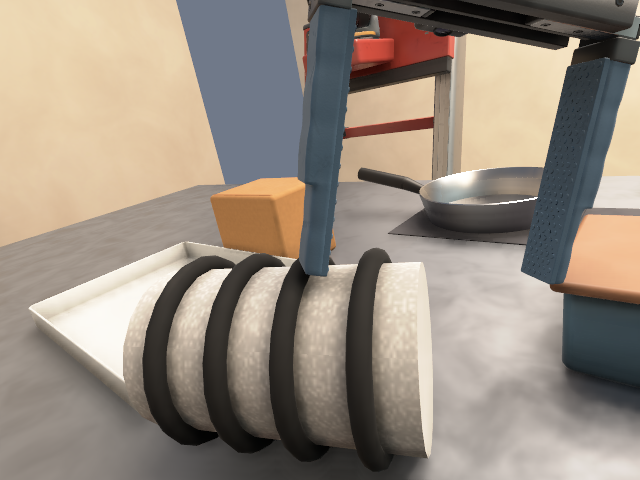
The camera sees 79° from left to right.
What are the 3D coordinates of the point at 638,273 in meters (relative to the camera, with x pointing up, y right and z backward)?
(-0.020, 0.185, -0.224)

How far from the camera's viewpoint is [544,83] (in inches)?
86.13

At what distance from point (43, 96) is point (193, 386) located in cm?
223.1

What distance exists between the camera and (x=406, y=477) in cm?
20.6

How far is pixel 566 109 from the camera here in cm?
21.2

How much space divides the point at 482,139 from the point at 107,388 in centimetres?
262.9

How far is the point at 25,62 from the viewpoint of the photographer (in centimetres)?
180.1

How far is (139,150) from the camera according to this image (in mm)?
2225

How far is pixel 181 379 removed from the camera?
0.660ft

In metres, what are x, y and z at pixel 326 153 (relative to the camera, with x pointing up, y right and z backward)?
(0.039, 0.003, -0.174)

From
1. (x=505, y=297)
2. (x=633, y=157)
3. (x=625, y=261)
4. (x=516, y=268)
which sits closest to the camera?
(x=625, y=261)

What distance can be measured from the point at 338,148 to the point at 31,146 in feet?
7.246

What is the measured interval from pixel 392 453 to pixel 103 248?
77.6 cm

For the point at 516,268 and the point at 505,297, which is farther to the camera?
the point at 516,268

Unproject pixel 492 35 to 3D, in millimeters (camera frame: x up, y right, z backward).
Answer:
(110, 93, -208)

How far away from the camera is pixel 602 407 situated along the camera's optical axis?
0.224 meters

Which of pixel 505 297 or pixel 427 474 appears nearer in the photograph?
pixel 427 474

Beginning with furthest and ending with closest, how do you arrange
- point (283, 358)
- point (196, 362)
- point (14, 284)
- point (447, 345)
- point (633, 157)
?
point (633, 157) > point (14, 284) > point (447, 345) > point (196, 362) > point (283, 358)

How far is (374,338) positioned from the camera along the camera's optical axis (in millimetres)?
172

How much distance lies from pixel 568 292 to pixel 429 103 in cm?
267.3

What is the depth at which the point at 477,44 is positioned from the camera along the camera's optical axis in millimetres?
2330

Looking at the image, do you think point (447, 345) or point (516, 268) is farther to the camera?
point (516, 268)

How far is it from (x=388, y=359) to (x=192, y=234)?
66.5 centimetres
